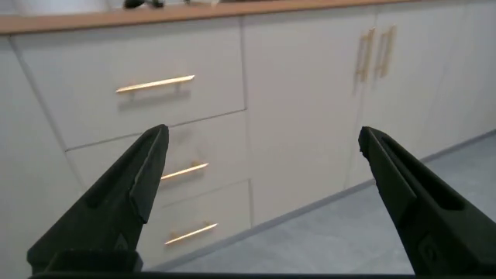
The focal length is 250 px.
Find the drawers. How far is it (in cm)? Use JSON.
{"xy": [155, 108], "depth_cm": 53.5}
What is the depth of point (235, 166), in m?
0.713
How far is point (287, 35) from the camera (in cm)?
58.4
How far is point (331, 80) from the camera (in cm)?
71.8
